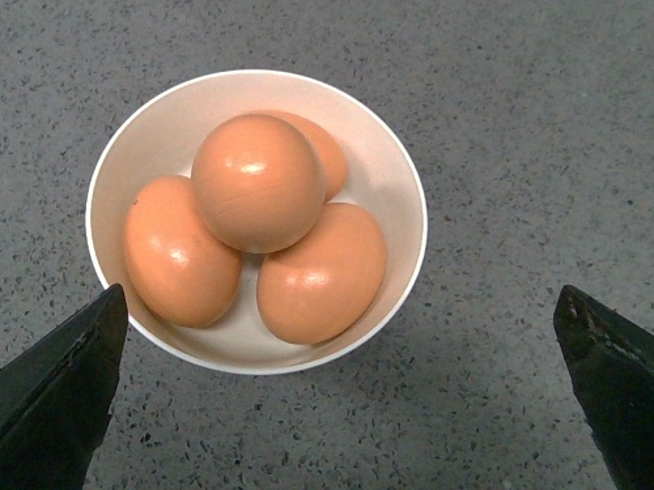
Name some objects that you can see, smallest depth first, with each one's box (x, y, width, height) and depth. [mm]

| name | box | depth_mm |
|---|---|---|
| brown egg | [191, 114, 135, 139] | 154 |
| brown egg | [123, 176, 119, 152] | 176 |
| brown egg | [256, 203, 131, 141] | 177 |
| brown egg | [262, 110, 86, 91] | 209 |
| white bowl | [85, 69, 343, 306] | 209 |

